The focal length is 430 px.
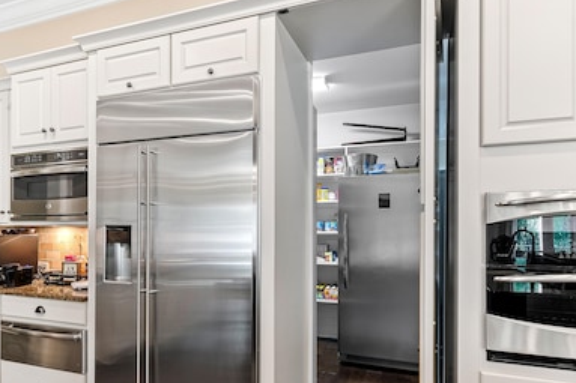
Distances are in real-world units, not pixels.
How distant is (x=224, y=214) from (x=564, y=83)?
1.54m

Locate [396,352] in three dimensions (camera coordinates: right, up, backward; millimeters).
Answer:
(1024, -1560, -4098)

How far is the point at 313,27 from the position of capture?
8.17 ft

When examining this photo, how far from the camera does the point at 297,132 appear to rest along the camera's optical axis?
2666 mm

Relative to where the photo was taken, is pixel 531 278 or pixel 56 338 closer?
pixel 531 278

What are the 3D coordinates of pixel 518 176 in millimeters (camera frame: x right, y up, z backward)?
(928, 47, -1888)

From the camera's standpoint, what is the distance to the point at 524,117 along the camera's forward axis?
6.17ft

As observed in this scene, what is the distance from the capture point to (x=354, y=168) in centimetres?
487

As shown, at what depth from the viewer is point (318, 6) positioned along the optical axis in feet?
7.38

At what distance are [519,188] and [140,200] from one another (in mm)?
1829

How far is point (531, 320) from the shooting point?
5.92 feet

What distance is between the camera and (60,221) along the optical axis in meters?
2.86

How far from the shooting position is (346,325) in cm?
427

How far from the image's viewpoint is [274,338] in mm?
2122

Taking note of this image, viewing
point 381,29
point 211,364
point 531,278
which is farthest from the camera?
point 381,29

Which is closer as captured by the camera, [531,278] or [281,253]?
[531,278]

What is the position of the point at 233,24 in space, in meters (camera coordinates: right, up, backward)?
(-0.30, 0.86, -2.34)

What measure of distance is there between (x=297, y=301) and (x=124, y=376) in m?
1.11

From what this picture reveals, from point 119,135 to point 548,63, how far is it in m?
2.09

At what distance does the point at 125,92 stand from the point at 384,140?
329 cm

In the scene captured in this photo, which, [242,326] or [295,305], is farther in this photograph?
[295,305]

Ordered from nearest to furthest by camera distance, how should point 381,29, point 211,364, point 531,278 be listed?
point 531,278, point 211,364, point 381,29

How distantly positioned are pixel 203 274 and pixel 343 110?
376cm
